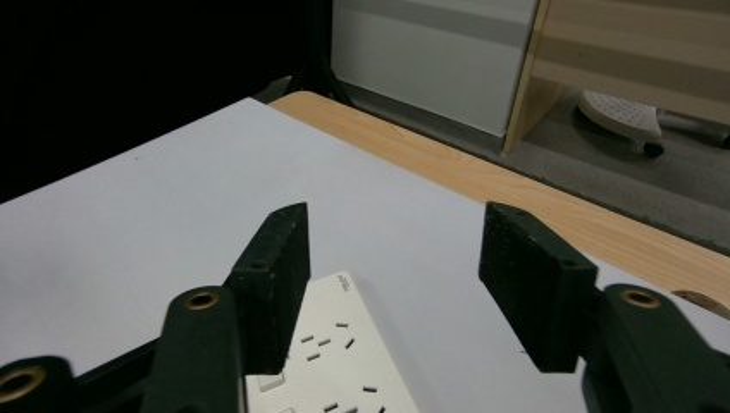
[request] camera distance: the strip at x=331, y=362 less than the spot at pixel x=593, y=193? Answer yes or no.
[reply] yes
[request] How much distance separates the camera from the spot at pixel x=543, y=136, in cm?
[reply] The depth is 157.0 centimeters.
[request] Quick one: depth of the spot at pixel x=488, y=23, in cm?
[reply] 124.8 centimeters from the camera.
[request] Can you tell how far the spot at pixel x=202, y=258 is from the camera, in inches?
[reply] Somewhere near 12.4 inches.
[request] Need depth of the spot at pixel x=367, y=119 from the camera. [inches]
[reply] The camera is 20.7 inches from the spot at pixel x=367, y=119.
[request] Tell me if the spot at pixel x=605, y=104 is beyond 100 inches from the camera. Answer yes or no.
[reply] no
